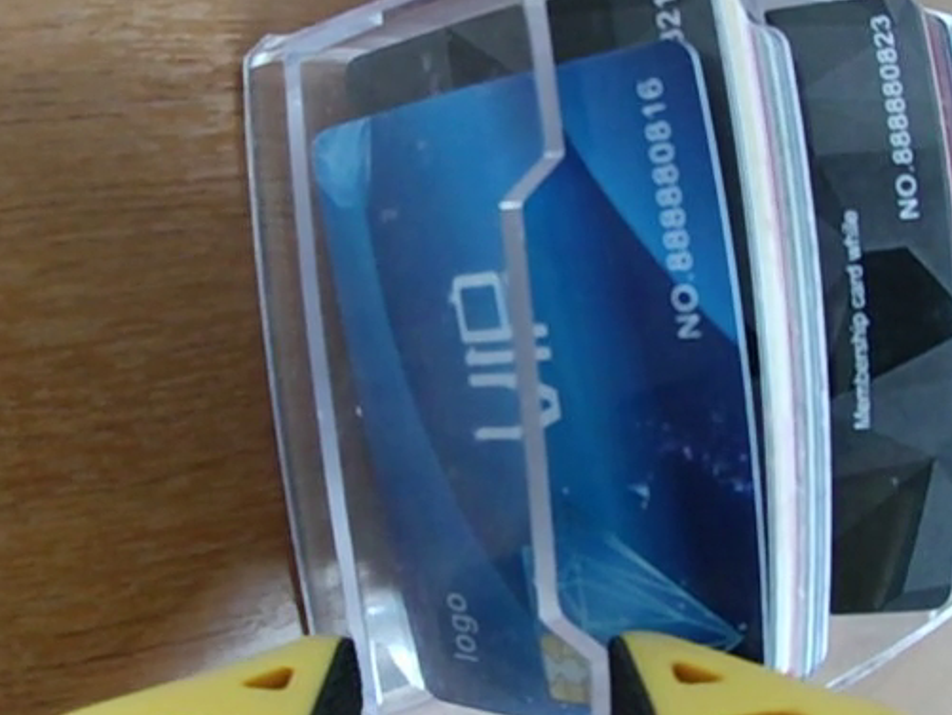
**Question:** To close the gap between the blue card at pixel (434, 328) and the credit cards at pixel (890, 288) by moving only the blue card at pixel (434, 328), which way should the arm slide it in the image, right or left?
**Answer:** right

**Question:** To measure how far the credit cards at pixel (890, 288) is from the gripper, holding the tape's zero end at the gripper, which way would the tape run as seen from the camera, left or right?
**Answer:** right

